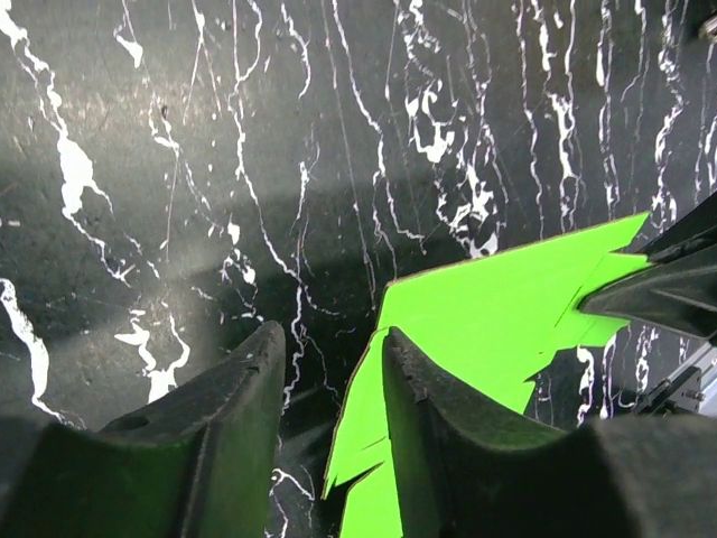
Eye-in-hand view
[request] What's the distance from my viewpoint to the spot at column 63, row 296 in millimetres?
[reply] 183
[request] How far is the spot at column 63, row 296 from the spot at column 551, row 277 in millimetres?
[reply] 218
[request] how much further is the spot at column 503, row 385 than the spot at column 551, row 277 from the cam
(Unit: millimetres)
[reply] 58
